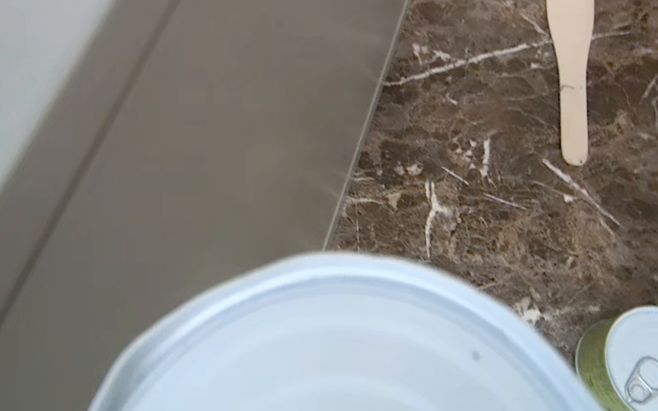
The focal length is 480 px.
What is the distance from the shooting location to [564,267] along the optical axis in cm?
42.2

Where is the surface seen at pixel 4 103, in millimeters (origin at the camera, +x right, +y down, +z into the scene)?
(-75, -23, 112)

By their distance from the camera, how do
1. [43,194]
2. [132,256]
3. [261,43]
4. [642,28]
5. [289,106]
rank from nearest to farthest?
[43,194] < [132,256] < [261,43] < [289,106] < [642,28]

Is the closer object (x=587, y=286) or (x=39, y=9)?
(x=39, y=9)

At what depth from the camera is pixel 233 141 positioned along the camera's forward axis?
0.677 feet

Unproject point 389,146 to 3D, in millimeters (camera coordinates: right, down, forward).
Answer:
(62, -58, 481)

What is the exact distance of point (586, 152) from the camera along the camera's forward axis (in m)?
0.447

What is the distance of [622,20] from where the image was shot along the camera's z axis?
1.608 feet

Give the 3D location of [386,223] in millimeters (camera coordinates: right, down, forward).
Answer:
(56, 14, 455)

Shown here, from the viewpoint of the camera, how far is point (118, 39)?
12.4cm

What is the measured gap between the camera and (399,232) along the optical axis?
0.451 meters

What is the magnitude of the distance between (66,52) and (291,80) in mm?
146

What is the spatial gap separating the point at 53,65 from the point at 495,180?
41.0 cm

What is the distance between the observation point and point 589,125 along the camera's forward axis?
0.459 metres

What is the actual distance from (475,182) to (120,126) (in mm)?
379

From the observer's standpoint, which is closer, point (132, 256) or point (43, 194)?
point (43, 194)

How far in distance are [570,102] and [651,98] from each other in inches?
3.15

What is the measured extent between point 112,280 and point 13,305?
35 mm

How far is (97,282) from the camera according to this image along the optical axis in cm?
14.6

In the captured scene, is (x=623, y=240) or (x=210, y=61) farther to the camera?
(x=623, y=240)

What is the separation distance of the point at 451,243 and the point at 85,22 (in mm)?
377

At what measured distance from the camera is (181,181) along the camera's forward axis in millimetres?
174

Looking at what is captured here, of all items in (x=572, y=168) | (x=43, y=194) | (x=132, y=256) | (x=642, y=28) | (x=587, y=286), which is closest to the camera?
(x=43, y=194)
